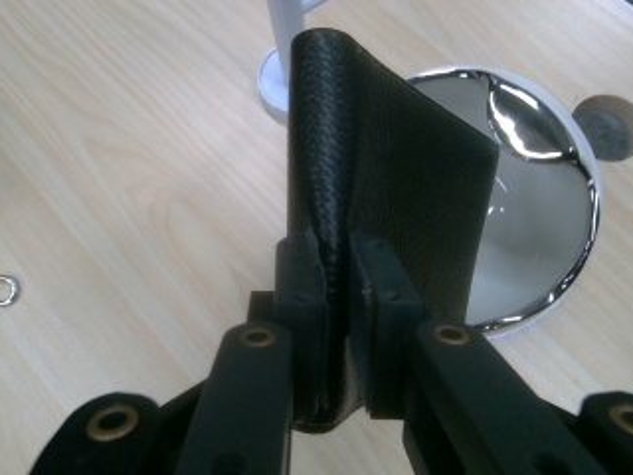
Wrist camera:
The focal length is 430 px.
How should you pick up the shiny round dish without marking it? Grip it gently by the rim and avoid scraping its polished surface.
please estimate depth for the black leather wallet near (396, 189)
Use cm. 15.2 centimetres from the camera.
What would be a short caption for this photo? Gripper holding a black leather wallet
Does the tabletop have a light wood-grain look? Yes, it does.
